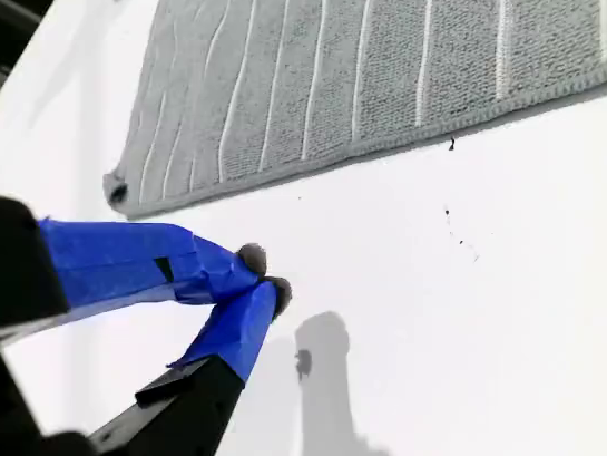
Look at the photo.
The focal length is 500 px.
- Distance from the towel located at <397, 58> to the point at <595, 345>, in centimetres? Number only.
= 9.5
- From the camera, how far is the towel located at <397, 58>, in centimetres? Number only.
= 15.1
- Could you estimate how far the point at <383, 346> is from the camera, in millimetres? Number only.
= 128
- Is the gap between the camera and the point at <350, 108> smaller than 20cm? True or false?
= true
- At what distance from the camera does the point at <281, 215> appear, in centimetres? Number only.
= 16.8
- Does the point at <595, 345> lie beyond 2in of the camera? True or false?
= true
